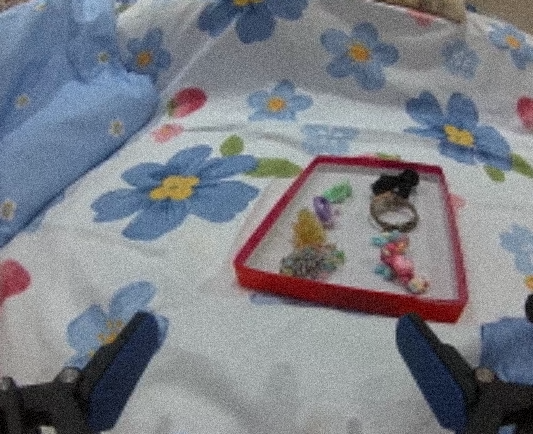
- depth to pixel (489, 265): 9 inches
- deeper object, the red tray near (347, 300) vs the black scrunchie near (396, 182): the black scrunchie
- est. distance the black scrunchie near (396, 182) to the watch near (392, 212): 2 inches
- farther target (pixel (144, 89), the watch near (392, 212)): pixel (144, 89)
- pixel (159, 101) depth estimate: 28 inches
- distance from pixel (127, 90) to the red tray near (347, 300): 28 inches
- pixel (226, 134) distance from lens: 23 inches
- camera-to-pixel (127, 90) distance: 24 inches
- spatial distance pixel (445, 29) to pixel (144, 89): 31 inches
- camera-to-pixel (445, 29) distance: 19 inches
